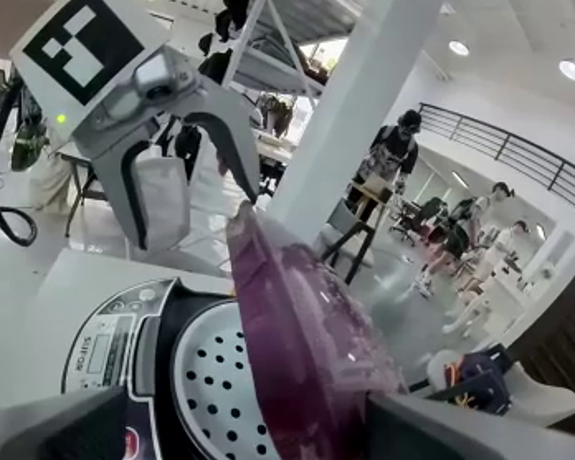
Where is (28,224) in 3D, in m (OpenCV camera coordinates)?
(-1.854, -0.125, 1.249)

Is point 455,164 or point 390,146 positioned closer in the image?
point 390,146

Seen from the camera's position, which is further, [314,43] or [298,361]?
[314,43]

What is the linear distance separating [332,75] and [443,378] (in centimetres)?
137.5

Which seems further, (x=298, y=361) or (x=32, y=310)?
(x=32, y=310)

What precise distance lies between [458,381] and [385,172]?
1964 mm

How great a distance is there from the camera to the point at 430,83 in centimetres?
603.4

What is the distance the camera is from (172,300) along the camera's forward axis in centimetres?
25.9

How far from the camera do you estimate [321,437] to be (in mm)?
68

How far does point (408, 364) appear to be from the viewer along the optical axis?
1758mm

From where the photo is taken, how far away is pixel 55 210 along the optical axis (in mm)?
1453

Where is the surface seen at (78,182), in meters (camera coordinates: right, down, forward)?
(-1.370, -0.371, 1.324)

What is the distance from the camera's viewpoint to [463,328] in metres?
2.57

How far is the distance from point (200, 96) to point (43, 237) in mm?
1948

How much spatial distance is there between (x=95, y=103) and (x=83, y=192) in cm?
188.6

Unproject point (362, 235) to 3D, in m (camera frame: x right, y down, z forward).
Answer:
(0.416, 0.027, 1.379)

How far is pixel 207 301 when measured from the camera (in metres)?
0.30

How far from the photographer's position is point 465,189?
16.896 ft

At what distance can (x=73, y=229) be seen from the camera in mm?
1472

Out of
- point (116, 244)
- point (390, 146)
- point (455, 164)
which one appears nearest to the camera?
point (116, 244)

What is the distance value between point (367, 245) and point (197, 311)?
1232mm

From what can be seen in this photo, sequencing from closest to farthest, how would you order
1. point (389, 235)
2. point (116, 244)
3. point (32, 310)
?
point (32, 310) < point (116, 244) < point (389, 235)

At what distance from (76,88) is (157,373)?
0.690ft
